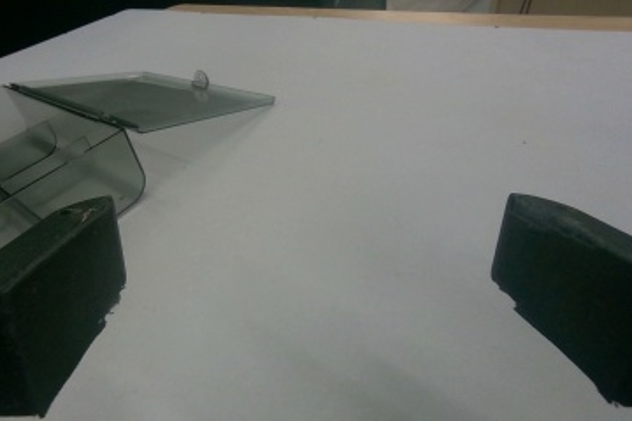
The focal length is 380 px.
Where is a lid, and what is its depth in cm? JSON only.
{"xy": [143, 100], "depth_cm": 34.0}
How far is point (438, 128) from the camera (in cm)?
24.1
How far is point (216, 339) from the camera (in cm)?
15.2
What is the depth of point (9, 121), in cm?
31.2
